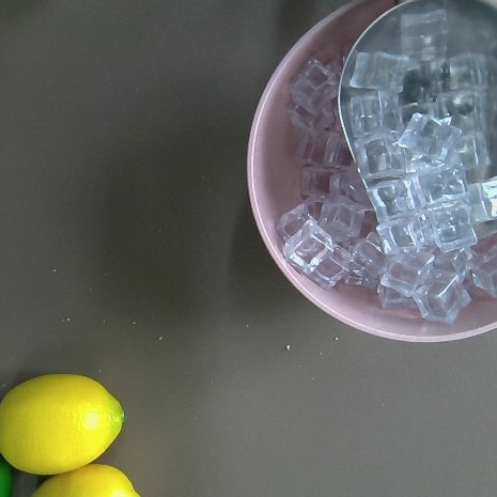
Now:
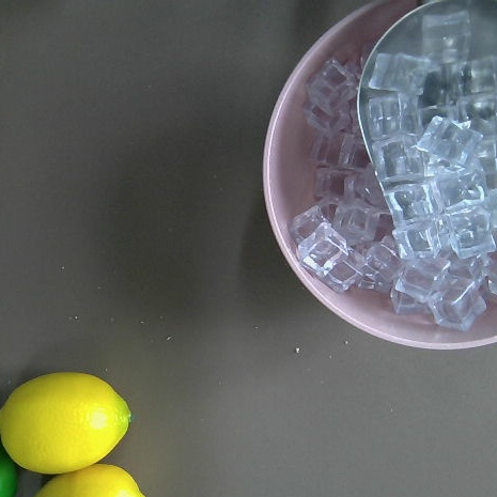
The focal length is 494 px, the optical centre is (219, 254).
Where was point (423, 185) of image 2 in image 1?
[405, 181]
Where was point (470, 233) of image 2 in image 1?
[452, 227]
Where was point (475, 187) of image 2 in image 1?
[456, 182]
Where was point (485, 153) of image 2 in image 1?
[465, 148]
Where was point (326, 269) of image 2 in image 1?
[313, 266]
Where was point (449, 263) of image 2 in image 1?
[433, 257]
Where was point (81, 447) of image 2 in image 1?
[75, 447]
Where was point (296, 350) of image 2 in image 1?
[287, 347]
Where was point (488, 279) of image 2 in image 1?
[472, 272]
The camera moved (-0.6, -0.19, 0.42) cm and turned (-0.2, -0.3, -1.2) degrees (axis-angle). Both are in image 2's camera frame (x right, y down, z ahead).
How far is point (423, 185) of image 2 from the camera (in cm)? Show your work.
Same point in image 1: (405, 181)
Lens distortion: small
Without the rotation = (405, 181) rotated by (0.2, 0.3, 1.2) degrees = (410, 183)
Parallax in x = 410 - 423 = -13 px
Pixels from centre = 410 - 219 = 191 px
Depth = (focal length * move right - pixels from centre * move ahead) / parallax = (494 * (-0.6) - 191 * 0.42) / (-13) = (-296.4 - 80.22) / (-13) = -376.62 / (-13) = 29.0 cm
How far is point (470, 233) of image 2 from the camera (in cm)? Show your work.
Same point in image 1: (452, 227)
Lens distortion: small
Without the rotation = (452, 227) rotated by (0.2, 0.3, 1.2) degrees = (456, 230)
Parallax in x = 456 - 470 = -14 px
Pixels from centre = 456 - 219 = 237 px
Depth = (focal length * move right - pixels from centre * move ahead) / parallax = (494 * (-0.6) - 237 * 0.42) / (-14) = (-296.4 - 99.54) / (-14) = -395.94 / (-14) = 28.3 cm
